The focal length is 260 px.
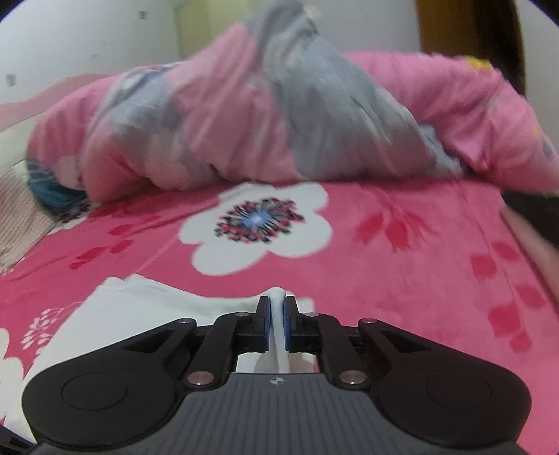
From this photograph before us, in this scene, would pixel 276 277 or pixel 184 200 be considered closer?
pixel 276 277

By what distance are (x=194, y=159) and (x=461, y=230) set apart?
43.9cm

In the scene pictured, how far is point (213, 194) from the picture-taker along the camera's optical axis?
1.603 feet

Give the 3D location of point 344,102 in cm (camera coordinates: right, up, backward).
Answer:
(10.8, 22.3, -37.6)

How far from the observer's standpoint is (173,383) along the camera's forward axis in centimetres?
5.2

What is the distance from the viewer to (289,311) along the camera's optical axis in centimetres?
10.7

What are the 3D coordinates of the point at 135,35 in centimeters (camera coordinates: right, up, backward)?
(-109.4, 155.8, -131.2)

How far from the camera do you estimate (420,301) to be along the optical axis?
231 mm

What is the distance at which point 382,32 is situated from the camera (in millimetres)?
1486

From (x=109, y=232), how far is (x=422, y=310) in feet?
1.785

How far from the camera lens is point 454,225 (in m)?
0.327

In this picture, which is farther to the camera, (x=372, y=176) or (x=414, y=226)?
(x=372, y=176)

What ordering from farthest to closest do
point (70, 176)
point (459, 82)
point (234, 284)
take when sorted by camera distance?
point (70, 176) → point (459, 82) → point (234, 284)

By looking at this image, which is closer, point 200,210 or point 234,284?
point 234,284

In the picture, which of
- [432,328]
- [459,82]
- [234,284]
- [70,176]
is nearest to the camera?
[432,328]

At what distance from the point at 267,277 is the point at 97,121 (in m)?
0.455

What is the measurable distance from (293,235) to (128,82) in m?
0.463

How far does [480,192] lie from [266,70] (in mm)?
468

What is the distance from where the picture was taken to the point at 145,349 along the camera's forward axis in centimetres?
6.7

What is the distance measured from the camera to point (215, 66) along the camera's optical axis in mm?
379

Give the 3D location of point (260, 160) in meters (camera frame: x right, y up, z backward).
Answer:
(-0.032, 0.139, -0.450)

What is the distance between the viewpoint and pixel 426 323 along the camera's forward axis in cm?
20.8

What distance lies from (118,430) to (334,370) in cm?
5.3
